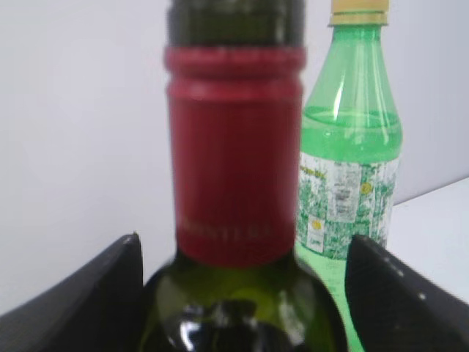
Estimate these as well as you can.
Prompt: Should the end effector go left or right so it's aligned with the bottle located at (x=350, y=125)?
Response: Right.

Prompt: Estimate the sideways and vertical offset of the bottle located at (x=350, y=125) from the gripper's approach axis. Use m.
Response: 0.058 m to the right; 0.027 m up.

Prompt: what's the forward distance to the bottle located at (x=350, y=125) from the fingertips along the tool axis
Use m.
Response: ~0.086 m.

